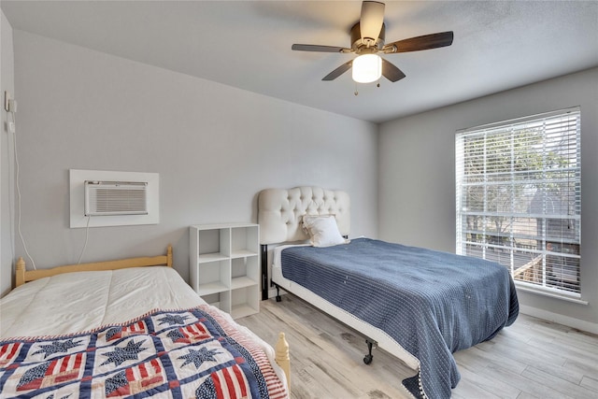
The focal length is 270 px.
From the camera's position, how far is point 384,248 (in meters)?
3.15

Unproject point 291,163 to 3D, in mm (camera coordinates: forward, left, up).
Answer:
(3457, 91, 460)

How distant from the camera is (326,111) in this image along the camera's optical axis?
378cm

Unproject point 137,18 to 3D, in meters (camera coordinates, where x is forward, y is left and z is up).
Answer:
(1.82, 1.10, 1.24)

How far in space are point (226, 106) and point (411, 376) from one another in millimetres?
2944

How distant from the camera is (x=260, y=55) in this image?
7.50ft

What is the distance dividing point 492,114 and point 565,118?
2.08ft

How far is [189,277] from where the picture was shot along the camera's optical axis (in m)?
2.67

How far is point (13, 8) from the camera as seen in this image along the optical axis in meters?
1.74

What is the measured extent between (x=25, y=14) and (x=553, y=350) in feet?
15.3

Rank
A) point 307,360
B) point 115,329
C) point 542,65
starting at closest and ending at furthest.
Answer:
point 115,329, point 307,360, point 542,65

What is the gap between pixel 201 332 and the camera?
3.94 ft

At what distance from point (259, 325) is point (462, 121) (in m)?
3.41

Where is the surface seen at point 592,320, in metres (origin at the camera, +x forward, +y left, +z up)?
(2.49, -2.74, -1.12)

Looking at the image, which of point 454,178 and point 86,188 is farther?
point 454,178

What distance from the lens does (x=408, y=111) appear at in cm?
378

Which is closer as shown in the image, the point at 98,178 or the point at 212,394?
the point at 212,394

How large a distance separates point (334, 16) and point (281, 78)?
1022 millimetres

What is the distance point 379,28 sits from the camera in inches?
63.6

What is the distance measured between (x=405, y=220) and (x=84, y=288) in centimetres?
379

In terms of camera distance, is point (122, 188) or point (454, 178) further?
point (454, 178)

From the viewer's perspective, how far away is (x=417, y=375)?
69.5 inches

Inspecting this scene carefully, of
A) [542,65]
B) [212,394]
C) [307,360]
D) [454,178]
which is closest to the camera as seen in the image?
[212,394]
